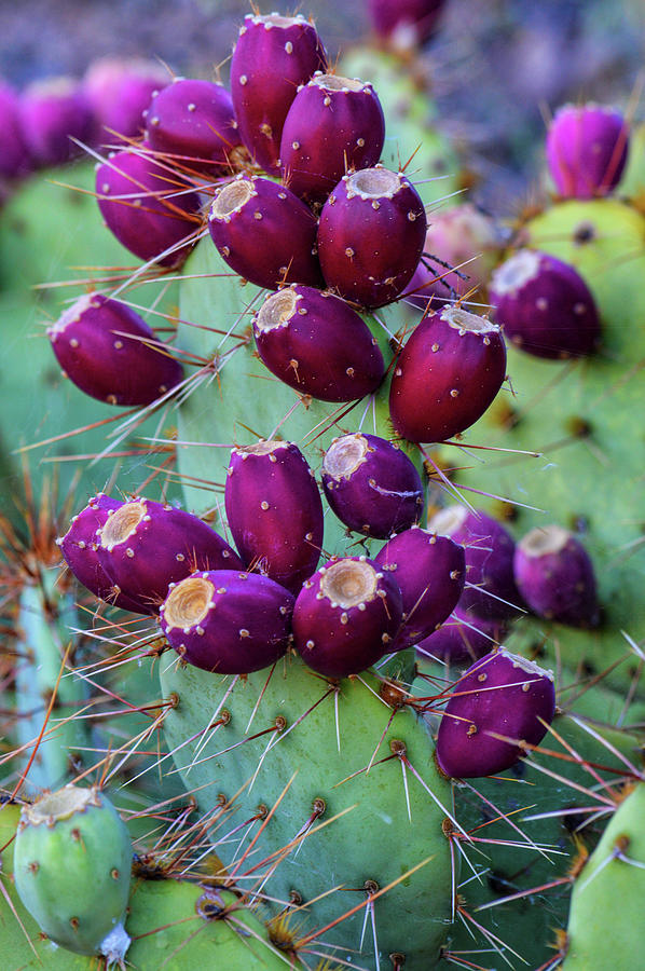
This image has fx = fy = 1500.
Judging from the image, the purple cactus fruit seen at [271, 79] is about 54 mm long.
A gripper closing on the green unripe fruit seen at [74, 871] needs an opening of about 37 mm.
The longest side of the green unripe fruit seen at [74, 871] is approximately 53 mm.
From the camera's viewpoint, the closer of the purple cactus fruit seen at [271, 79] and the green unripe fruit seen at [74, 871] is the green unripe fruit.
